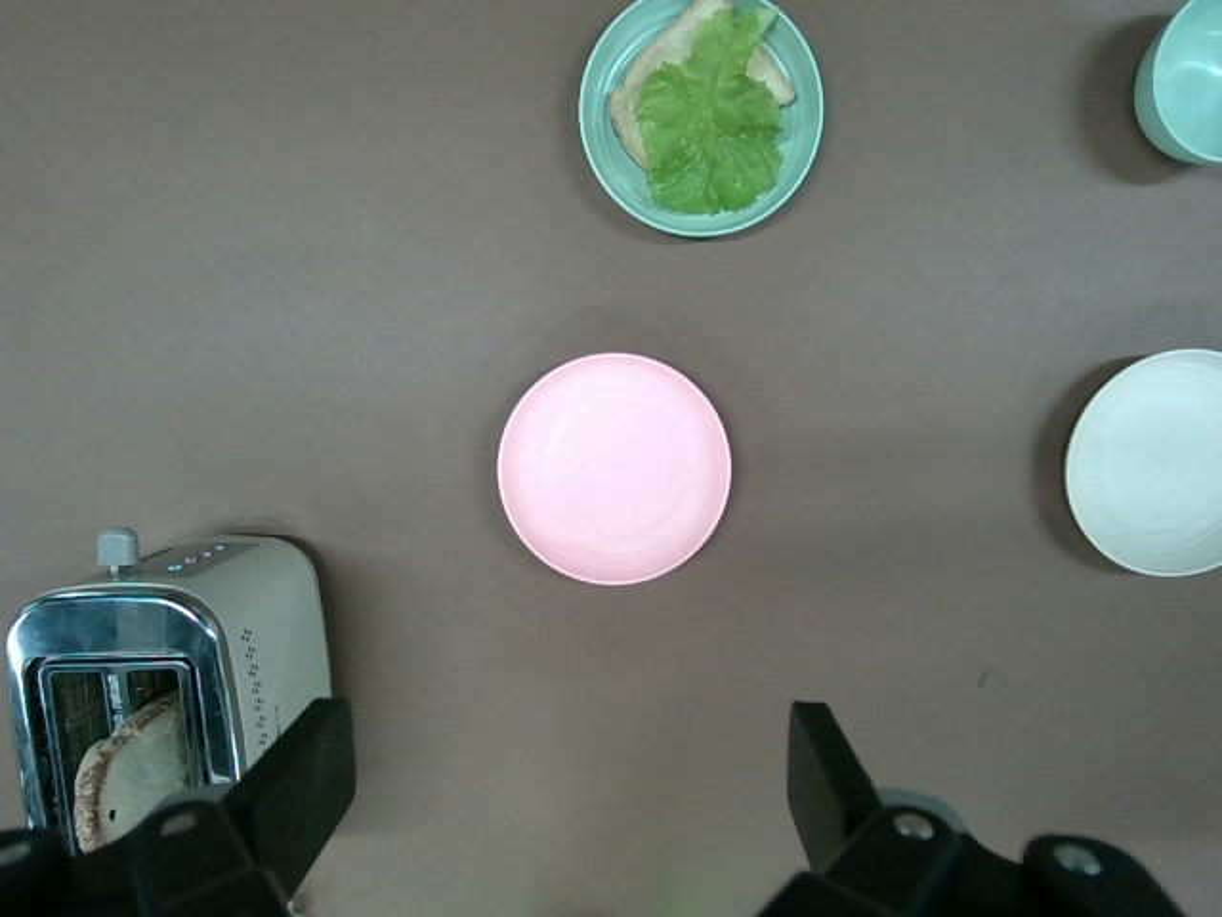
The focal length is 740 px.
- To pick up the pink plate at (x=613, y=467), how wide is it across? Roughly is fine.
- ~198 mm
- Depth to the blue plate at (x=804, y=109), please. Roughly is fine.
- ~604 mm
